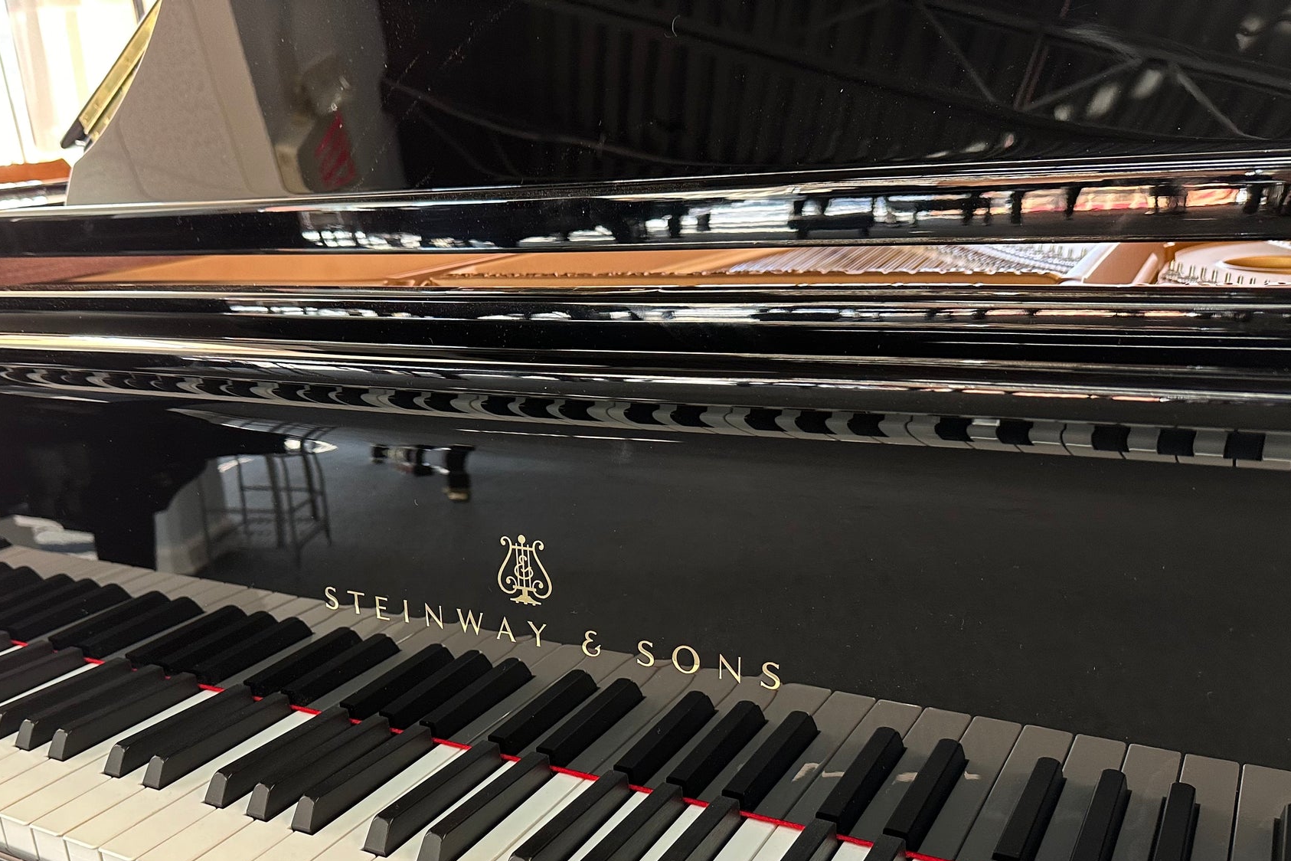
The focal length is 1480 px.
- What is the depth value of the gold steinway & sons lettering, in cm? Answer in JSON.
- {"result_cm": 74}
